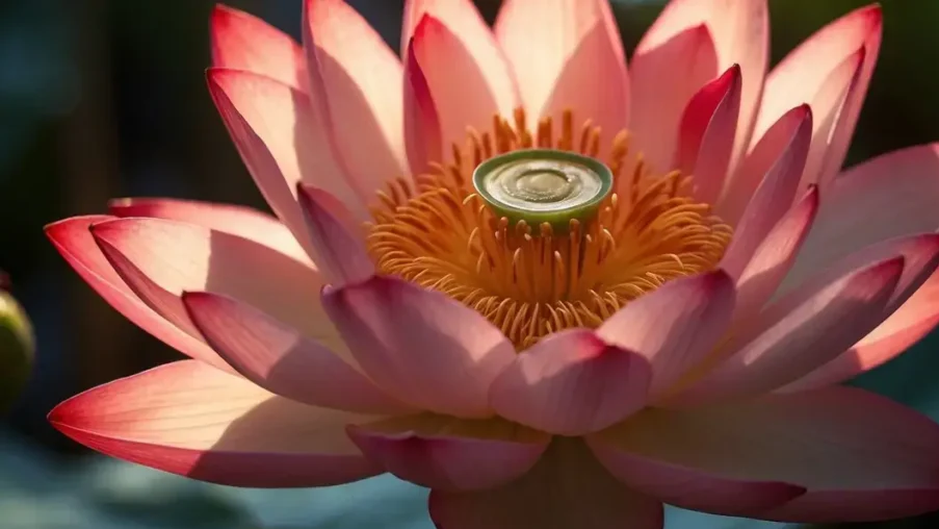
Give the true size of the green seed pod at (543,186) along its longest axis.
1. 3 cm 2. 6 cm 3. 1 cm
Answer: 1
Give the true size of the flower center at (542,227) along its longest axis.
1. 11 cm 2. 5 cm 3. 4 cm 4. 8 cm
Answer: 4
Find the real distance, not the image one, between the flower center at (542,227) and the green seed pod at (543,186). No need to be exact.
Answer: 1 cm.
